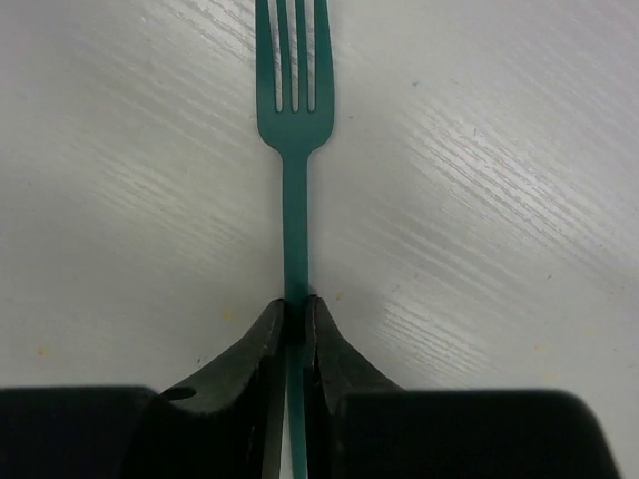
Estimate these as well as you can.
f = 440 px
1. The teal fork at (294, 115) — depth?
13.1 cm.
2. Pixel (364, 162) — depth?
13.7 cm.
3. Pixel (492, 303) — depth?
15.1 cm.
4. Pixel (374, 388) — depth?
7.4 cm.
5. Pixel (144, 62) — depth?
12.8 cm.
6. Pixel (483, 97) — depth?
13.3 cm.
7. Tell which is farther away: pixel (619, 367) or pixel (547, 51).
Pixel (619, 367).
